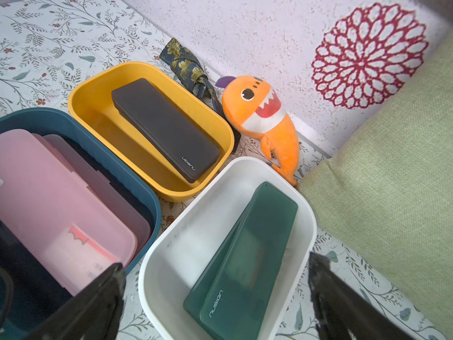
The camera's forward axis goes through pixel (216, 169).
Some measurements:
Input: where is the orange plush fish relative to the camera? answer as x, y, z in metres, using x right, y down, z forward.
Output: (0.073, -0.090, 0.352)
